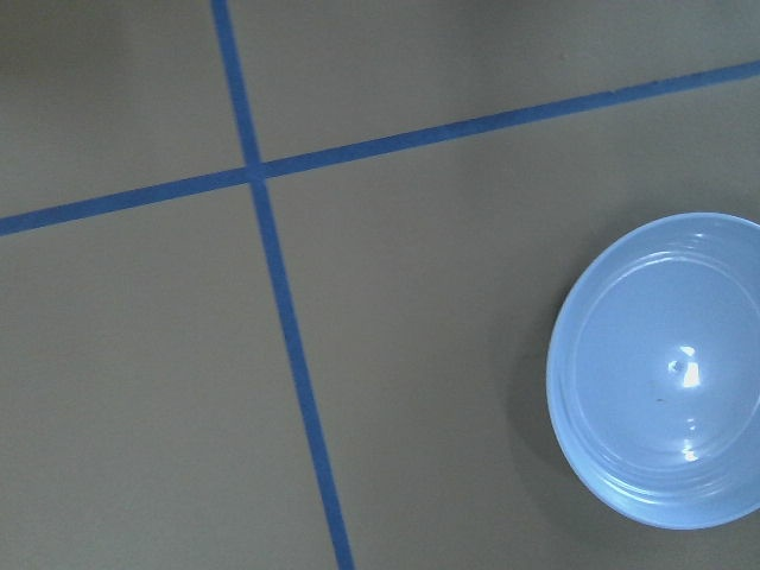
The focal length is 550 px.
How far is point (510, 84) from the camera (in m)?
0.348
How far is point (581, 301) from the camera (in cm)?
34.6
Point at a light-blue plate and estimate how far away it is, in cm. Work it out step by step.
Pixel: (664, 367)
Edge pixels: (653, 221), (653, 525)
Size in the image = 525 - 221 = 304 px
Actual size ≈ 18.6 cm
Depth = focal length * actual size / size in the image = 550 * 18.6 / 304 = 33.7 cm
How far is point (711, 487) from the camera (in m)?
0.350
